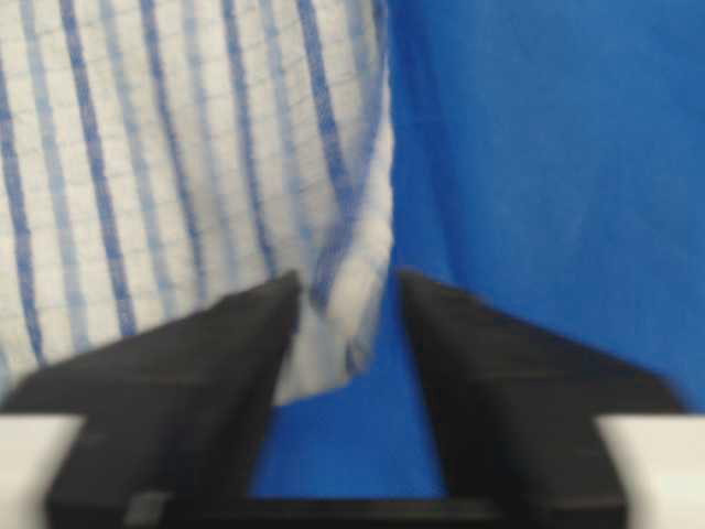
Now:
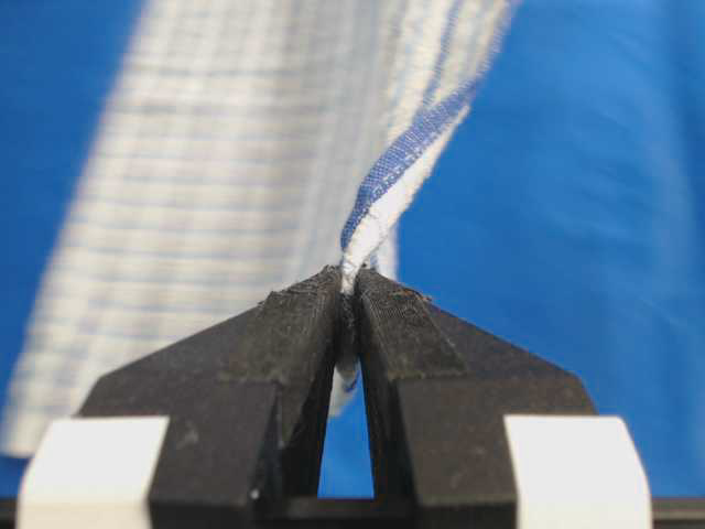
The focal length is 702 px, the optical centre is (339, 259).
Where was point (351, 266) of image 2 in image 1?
moved
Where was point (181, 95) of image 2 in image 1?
out of view
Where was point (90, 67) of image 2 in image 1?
out of view
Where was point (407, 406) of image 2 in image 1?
on the gripper
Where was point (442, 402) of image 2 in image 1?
on the gripper
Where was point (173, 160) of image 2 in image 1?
out of view
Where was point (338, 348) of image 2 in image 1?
on the gripper
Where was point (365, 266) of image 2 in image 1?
moved
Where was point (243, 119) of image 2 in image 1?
out of view
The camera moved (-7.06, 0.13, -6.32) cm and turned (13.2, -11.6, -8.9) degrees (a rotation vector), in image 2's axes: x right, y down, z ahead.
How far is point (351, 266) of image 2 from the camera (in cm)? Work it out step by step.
In image 1: it moved, so can't triangulate
Estimated depth ≈ 14.7 cm
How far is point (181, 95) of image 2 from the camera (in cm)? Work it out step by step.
In image 1: out of view, so can't triangulate
Estimated depth ≈ 35.7 cm
